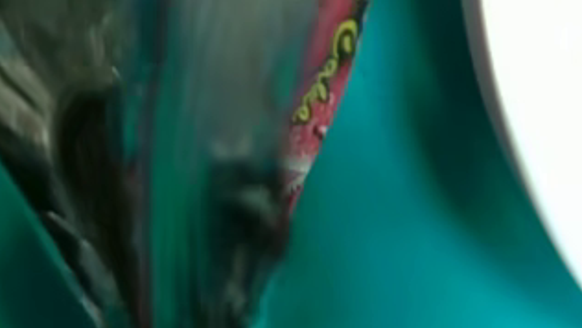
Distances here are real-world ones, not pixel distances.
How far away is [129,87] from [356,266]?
0.051 m

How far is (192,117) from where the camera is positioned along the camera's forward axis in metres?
0.080

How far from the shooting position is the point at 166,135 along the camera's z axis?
7.9 centimetres

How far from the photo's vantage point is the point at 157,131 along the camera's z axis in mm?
78

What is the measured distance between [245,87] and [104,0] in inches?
0.88

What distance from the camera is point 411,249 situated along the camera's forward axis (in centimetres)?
10.8

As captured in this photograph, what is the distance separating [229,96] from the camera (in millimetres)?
82

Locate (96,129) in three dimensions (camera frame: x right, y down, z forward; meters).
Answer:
(-0.026, -0.005, 0.078)

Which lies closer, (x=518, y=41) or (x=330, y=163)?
(x=518, y=41)

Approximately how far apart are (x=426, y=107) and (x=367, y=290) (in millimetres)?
33

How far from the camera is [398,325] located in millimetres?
111

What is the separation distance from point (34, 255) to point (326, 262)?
0.161ft

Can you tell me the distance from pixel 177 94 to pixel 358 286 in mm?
49

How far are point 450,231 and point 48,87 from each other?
7.1cm

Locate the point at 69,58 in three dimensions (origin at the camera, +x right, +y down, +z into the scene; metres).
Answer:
(-0.030, -0.014, 0.077)

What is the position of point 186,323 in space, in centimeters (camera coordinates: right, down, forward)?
(-1.4, 2.1, 7.8)

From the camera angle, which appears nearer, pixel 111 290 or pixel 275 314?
pixel 111 290

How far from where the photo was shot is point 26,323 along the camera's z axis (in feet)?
0.309

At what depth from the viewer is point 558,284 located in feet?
0.381

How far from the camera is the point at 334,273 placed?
105 mm
